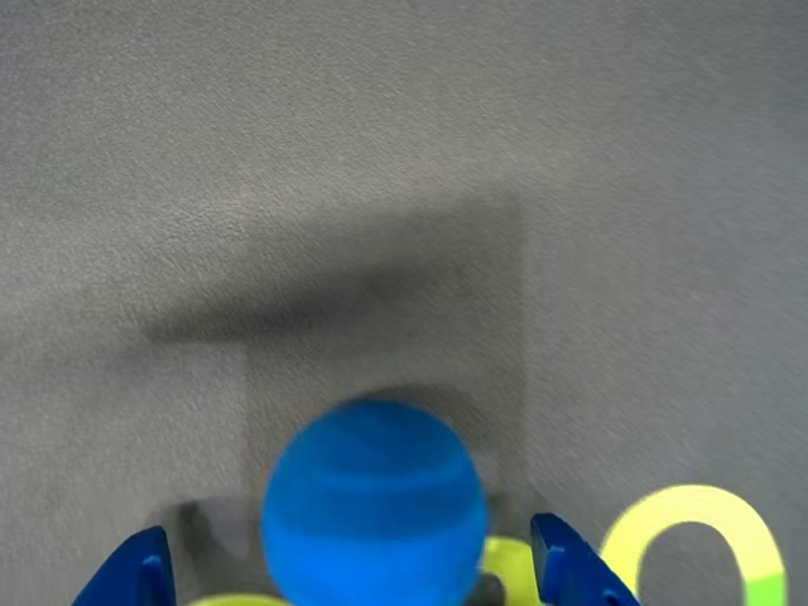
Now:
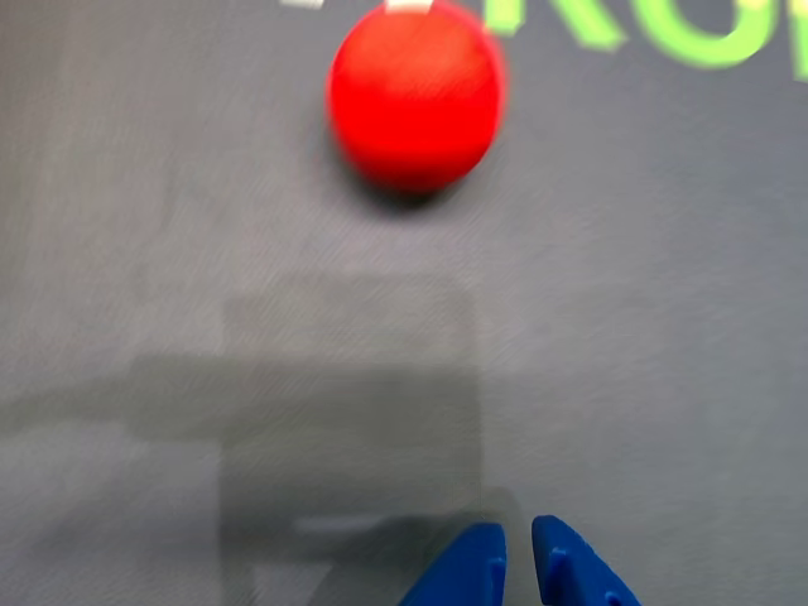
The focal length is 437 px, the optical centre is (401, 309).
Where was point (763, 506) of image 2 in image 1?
out of view
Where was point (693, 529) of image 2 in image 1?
out of view
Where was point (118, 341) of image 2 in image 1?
out of view
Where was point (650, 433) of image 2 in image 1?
out of view
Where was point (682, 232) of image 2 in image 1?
out of view
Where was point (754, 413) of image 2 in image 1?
out of view
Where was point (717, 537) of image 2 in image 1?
out of view
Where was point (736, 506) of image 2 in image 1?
out of view
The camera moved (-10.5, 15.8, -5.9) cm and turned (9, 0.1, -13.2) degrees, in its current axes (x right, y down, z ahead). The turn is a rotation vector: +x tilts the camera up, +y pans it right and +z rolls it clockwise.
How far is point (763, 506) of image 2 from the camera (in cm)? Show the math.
Match in image 1: out of view, so can't triangulate
Depth by eye ≈ 11.9 cm
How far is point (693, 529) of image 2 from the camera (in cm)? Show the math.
Match in image 1: out of view, so can't triangulate
Depth by eye ≈ 11.5 cm
